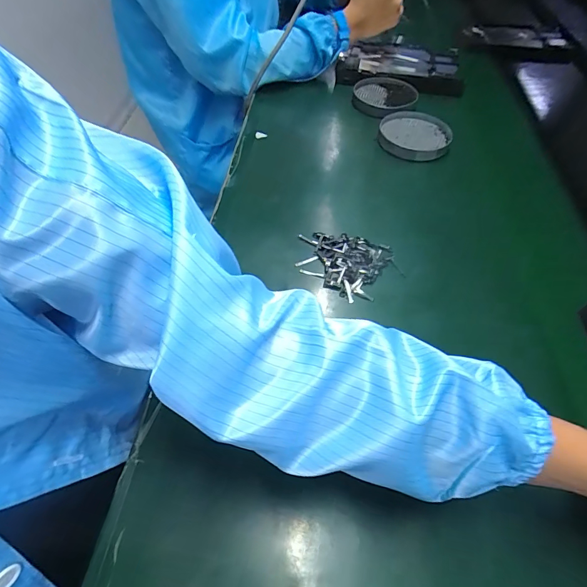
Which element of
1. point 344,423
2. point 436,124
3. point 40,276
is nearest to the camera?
point 40,276

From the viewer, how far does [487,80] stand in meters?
0.807

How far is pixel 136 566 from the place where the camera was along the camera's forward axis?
265 millimetres

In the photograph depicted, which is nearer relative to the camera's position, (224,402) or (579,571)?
(224,402)

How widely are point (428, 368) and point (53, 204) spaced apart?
0.210 metres

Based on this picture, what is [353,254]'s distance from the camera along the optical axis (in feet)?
1.490

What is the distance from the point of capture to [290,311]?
229 mm

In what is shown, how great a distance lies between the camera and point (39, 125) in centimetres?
16.7

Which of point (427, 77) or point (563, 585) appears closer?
point (563, 585)

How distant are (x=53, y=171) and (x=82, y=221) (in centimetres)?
2.7

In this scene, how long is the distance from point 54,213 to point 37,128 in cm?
4.3

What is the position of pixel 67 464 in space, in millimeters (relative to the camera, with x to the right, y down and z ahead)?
(-156, 118, 262)

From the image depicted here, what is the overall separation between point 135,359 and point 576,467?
0.258 metres

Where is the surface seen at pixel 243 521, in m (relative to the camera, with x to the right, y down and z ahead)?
(-0.037, 0.172, 0.285)

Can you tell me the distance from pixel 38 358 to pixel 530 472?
0.284 m

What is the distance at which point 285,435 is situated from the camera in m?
0.204

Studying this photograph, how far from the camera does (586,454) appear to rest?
0.726ft

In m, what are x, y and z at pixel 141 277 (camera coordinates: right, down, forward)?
(-0.071, -0.007, 0.176)

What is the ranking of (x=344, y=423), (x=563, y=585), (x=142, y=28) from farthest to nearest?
(x=142, y=28) → (x=563, y=585) → (x=344, y=423)

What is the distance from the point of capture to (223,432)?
0.198 meters

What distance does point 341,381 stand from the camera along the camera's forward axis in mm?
213

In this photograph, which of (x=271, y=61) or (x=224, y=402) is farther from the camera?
(x=271, y=61)

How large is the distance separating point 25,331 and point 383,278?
1.167ft
